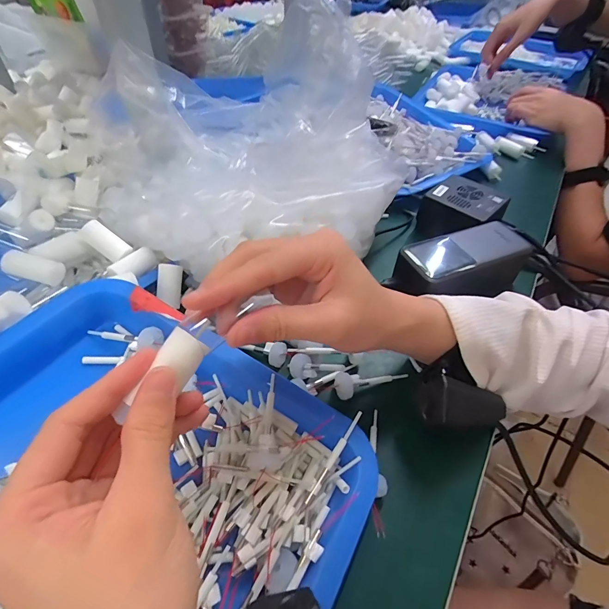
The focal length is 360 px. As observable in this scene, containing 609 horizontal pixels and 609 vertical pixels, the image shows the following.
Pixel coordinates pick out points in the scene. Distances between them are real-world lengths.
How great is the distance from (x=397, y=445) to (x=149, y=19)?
834mm

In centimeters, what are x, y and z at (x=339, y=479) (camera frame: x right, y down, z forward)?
(2.2, 11.3, 23.0)

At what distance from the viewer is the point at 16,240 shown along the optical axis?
339mm

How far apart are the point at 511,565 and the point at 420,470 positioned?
2.145ft

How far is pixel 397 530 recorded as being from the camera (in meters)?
0.232

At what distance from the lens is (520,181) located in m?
0.588

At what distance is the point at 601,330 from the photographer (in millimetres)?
264

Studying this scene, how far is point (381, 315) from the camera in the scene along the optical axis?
211mm

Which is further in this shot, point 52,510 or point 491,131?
point 491,131

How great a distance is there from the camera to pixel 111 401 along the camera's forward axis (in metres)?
0.150

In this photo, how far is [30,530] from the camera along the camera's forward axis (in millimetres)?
118

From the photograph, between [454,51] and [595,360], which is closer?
[595,360]

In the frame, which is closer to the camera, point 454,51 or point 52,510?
point 52,510

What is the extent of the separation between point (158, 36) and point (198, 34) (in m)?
0.111

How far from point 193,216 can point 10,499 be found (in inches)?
9.55

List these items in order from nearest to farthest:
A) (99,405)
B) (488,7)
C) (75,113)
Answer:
(99,405) → (75,113) → (488,7)

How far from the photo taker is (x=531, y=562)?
2.183 feet

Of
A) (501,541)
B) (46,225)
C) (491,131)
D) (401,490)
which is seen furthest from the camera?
(501,541)

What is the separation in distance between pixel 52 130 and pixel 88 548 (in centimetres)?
57.5

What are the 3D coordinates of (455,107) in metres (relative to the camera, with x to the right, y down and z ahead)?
(0.281, -0.366, 0.663)

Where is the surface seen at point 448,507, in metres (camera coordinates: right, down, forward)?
(0.098, 0.138, 0.242)

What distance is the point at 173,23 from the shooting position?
28.13 inches

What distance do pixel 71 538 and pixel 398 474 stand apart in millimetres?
206
